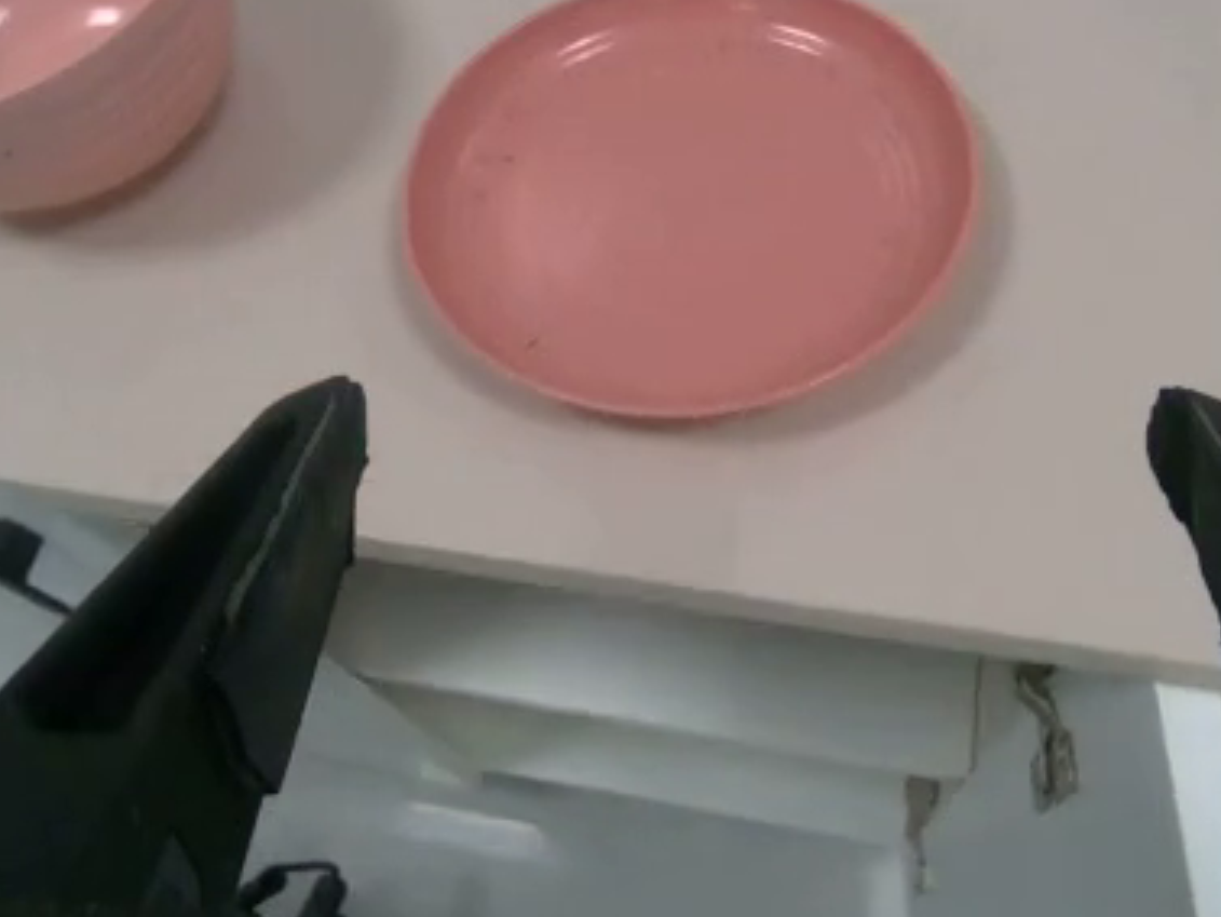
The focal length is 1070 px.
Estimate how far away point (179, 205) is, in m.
0.37
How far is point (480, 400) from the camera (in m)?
0.32
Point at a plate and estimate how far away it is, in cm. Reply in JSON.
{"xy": [697, 173], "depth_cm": 36.1}
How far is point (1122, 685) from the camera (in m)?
0.32
